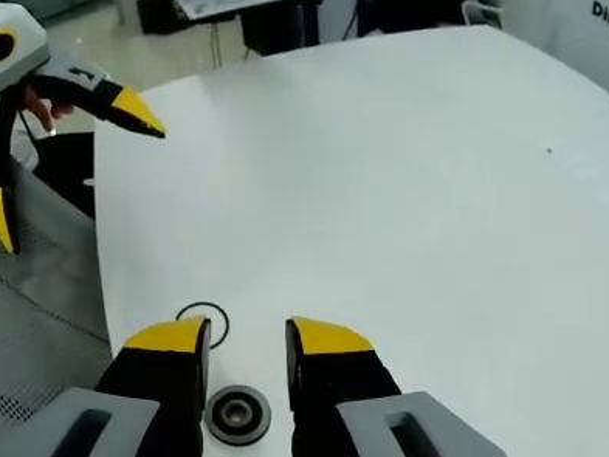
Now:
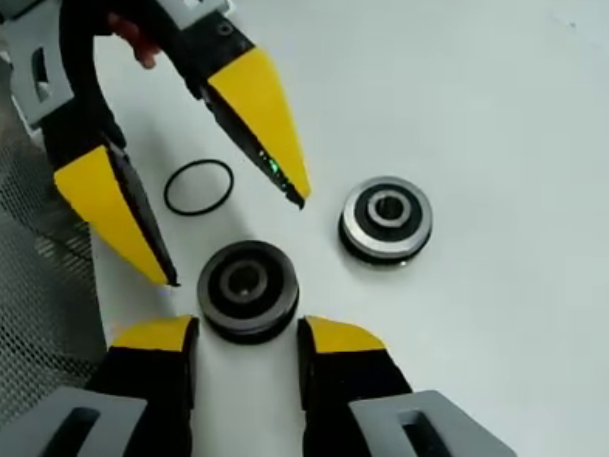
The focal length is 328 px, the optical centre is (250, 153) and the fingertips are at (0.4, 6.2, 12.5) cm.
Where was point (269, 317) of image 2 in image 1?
[253, 434]
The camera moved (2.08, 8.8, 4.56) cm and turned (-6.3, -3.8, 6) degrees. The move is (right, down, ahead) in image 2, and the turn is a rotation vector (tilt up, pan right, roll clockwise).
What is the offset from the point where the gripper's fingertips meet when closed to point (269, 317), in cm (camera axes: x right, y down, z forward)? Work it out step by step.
Same point in image 1: (253, 434)
Lens distortion: too large to triangulate
Depth by eye ≈ 11.2 cm
Right of the camera ≈ 0.7 cm
Down from the camera ≈ 6.1 cm
From the fingertips = (right, down, depth) − fingertips = (0.7, 6.1, 11.2) − (0.4, 6.2, 12.5) = (0.3, -0.1, -1.3) cm
Between the fingers? yes
